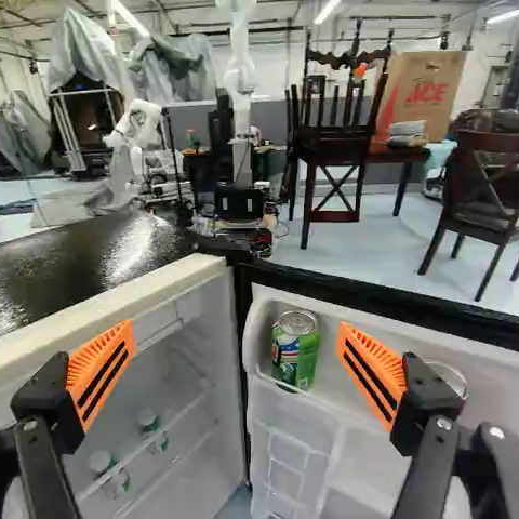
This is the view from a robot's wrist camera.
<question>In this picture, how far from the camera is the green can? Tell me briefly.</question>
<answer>Roughly 336 millimeters.</answer>
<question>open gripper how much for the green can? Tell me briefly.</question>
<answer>It measures about 59 millimeters.</answer>
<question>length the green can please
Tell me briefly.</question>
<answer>108 millimeters, roughly.</answer>
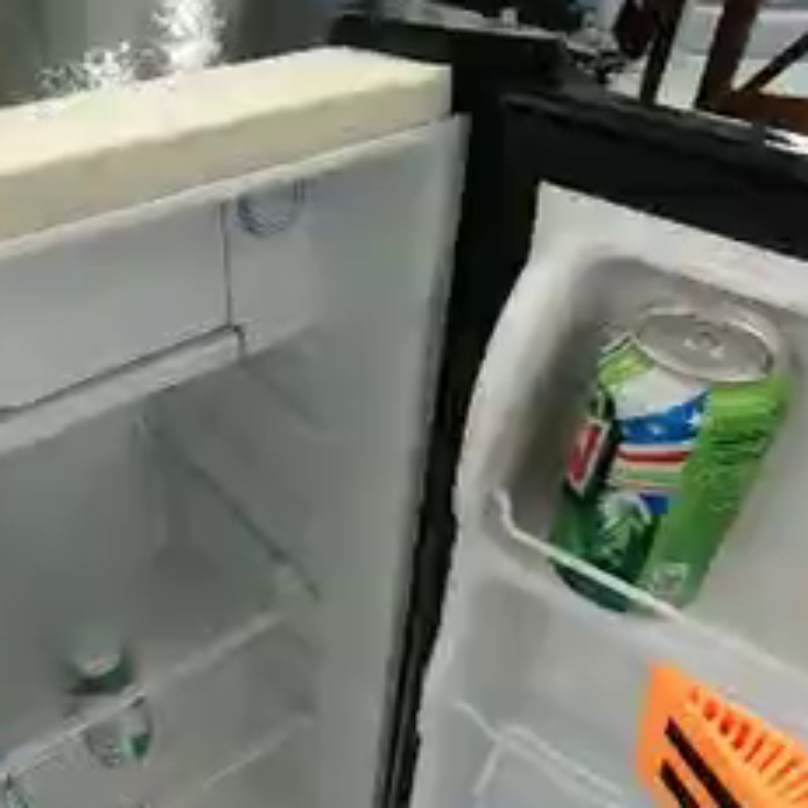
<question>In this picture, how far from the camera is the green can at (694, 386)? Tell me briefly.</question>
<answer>Roughly 274 millimeters.</answer>
